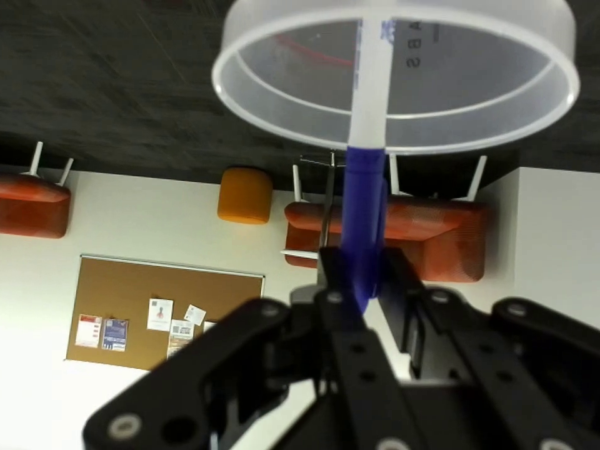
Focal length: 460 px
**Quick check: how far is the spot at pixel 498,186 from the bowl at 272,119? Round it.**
~157 in

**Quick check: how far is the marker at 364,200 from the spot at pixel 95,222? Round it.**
~216 in

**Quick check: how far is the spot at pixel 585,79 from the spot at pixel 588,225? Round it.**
~69 in

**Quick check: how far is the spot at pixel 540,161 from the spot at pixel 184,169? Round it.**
~124 in

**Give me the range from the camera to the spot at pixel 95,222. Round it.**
~201 in

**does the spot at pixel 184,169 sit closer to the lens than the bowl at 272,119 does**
no

